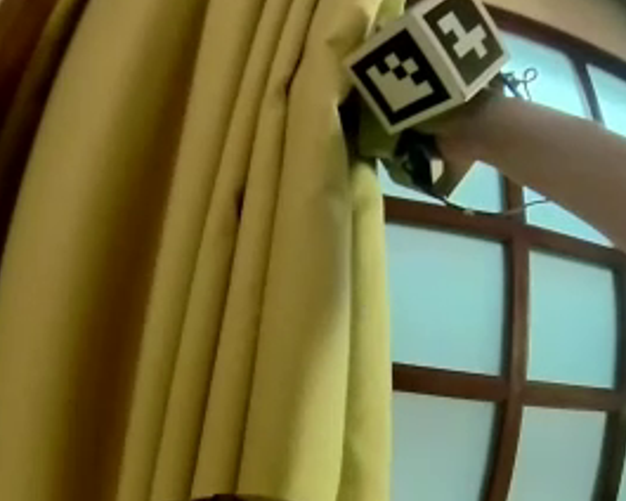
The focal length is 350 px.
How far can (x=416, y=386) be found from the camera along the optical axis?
1.715ft

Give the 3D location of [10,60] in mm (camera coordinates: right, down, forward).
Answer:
(-309, -229, 287)

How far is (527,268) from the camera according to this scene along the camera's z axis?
1.985 feet

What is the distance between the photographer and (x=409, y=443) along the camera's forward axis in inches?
19.55

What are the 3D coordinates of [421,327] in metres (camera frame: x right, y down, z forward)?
(0.169, 0.113, 0.551)

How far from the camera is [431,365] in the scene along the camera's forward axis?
1.757ft

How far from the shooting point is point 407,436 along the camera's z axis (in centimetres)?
49.9

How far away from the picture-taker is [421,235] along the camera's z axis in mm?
596

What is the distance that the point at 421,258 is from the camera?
23.00 inches

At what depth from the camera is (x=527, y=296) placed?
1.935 feet

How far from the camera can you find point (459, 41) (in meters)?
0.222

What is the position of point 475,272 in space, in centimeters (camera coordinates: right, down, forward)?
(26.6, 3.1, 58.9)
